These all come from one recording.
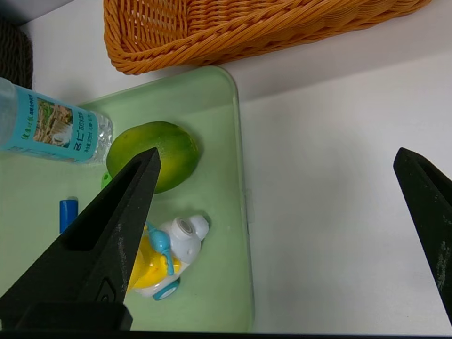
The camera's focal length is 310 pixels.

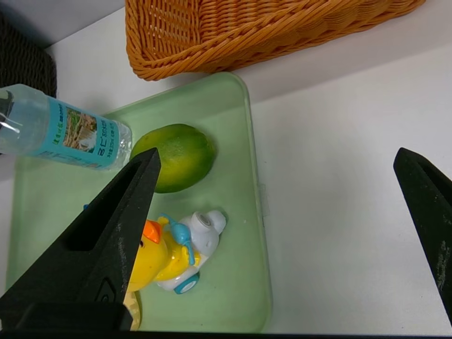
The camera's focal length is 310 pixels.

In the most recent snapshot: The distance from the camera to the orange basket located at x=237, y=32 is 24 cm.
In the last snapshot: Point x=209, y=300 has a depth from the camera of 30 cm.
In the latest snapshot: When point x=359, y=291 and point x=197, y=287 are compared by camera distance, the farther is point x=197, y=287.
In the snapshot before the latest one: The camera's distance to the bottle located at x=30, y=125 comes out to 28 cm.
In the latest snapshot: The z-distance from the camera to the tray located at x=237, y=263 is 29 cm.
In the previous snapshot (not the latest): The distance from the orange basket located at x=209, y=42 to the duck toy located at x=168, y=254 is 17 cm.
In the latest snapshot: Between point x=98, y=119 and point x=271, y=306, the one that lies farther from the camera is point x=98, y=119.
